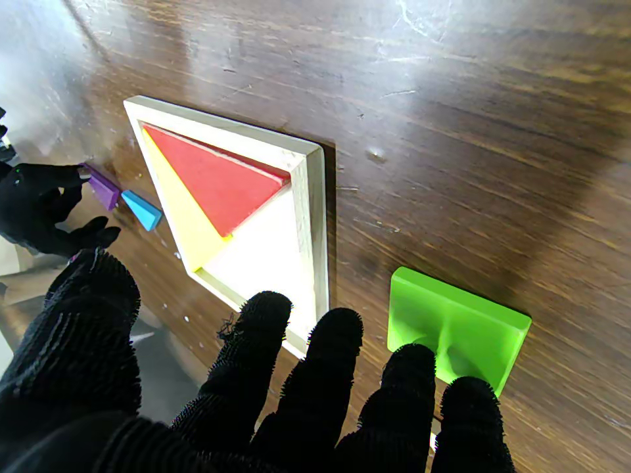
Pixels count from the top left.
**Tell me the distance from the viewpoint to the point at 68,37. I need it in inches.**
~10.0 inches

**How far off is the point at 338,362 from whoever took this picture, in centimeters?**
~11.5 centimeters

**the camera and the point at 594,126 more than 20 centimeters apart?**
no

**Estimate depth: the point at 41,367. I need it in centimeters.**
~5.5 centimeters

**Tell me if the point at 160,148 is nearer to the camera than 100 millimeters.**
no

